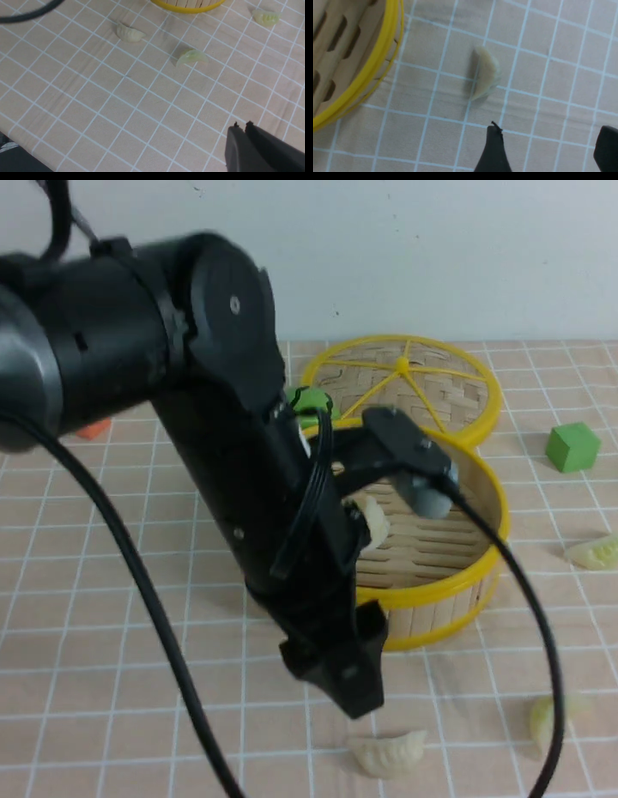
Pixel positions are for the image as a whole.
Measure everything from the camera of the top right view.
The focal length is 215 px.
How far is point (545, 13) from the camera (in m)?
0.260
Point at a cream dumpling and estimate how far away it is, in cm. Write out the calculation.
Pixel: (485, 72)
Edges: (485, 96), (489, 52)
Size in the image = √((489 - 485)² + (96 - 52)²) = 44 px
Real size ≈ 5.0 cm
Distance = focal length · real size / size in the image = 215 · 5.0 / 44 = 24.4 cm
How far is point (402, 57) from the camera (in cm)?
22.3
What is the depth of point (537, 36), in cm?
25.7
